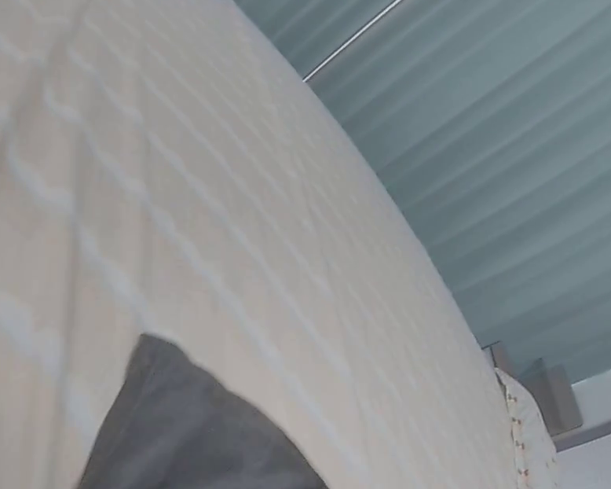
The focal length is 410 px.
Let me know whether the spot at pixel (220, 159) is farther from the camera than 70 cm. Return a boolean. false
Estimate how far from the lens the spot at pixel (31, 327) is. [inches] Approximately 6.2 in.
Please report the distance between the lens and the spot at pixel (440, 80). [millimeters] Estimated at 1406 mm.
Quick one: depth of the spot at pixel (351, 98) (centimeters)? About 146.9 cm.
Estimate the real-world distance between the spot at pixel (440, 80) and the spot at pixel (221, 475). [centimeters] Estimated: 147.0 cm.
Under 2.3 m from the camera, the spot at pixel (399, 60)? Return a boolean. true
